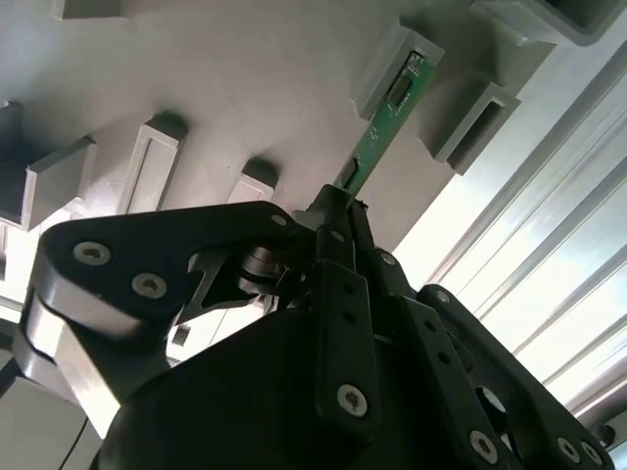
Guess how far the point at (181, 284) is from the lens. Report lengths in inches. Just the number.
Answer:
3.1
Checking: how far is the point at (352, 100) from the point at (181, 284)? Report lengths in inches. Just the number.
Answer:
4.8
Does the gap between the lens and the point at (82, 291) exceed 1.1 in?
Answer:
Yep.
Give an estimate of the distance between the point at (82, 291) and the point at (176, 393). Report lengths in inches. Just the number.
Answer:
1.0
